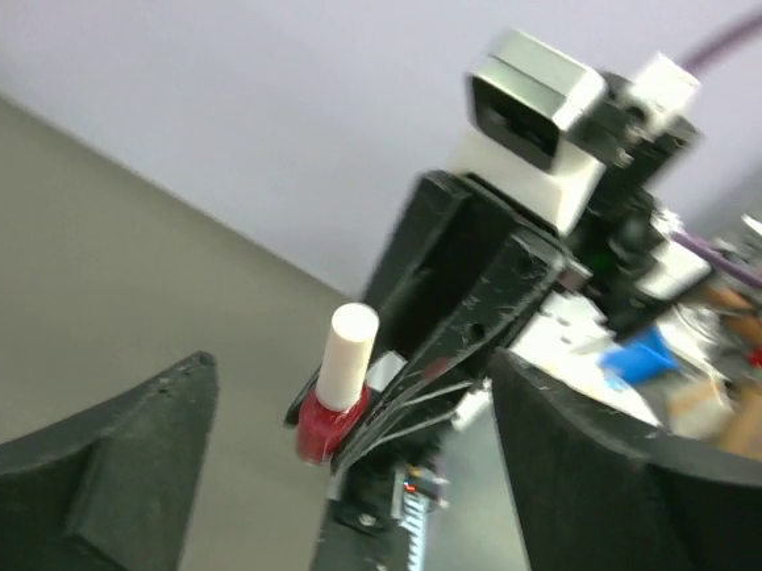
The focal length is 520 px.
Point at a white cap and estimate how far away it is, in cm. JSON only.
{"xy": [354, 326], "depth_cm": 16.1}
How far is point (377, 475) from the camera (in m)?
0.61
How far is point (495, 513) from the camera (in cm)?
69.6
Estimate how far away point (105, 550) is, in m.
0.09
